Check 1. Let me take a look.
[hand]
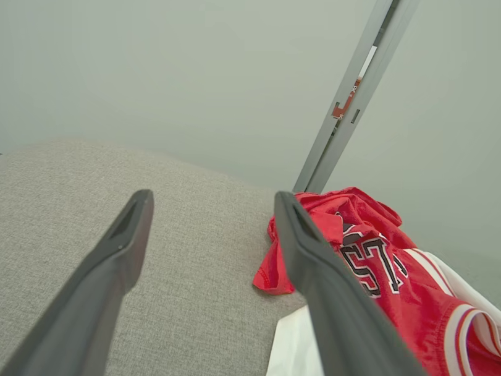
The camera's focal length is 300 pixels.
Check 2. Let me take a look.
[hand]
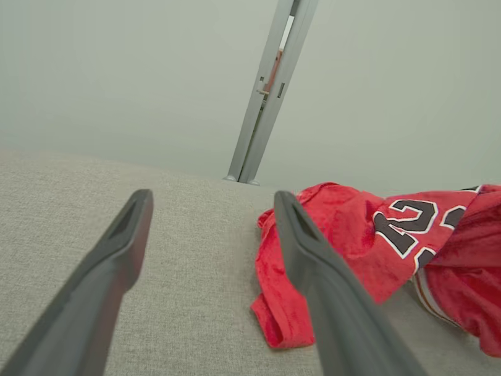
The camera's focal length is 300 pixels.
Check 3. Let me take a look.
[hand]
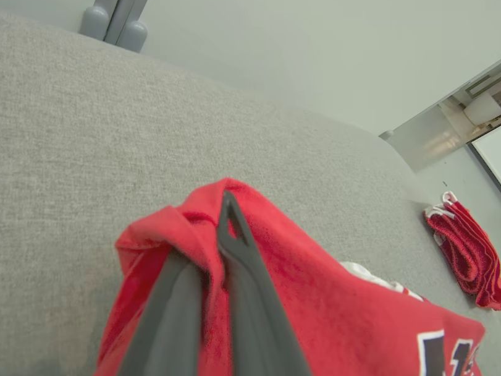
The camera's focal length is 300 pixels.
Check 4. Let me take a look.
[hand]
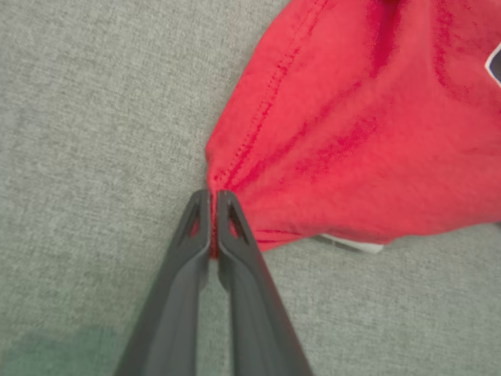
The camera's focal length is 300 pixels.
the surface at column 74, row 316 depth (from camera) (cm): 8.2
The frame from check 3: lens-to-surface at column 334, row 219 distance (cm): 30.5
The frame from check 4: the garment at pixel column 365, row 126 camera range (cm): 14.4
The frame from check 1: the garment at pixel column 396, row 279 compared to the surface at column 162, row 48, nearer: garment at pixel column 396, row 279
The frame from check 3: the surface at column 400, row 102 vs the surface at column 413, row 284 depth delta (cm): 67.2
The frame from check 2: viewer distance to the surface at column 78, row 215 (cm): 29.3
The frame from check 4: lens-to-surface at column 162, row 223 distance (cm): 9.8
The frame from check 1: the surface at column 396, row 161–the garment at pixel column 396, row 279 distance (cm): 57.8
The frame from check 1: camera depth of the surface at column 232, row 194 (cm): 45.3
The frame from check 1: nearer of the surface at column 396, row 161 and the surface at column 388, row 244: surface at column 388, row 244
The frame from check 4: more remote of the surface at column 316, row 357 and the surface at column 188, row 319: surface at column 316, row 357
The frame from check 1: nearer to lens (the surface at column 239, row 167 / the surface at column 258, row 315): surface at column 258, row 315
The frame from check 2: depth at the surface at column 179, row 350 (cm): 21.2
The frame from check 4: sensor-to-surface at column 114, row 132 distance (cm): 9.7
